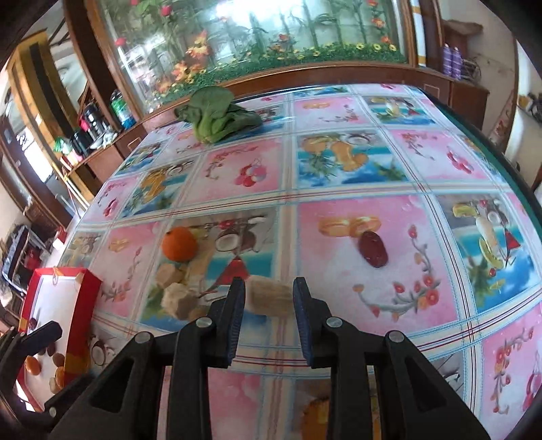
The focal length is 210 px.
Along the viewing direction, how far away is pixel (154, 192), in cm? I'd estimate 29.2 cm.
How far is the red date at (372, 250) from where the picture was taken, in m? Approximately 0.141 m.
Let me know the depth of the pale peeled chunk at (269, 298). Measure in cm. It's 12.3 cm away.
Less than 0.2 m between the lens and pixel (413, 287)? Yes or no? Yes
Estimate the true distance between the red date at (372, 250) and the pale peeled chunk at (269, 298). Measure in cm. 8.3 cm
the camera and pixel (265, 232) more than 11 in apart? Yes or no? No
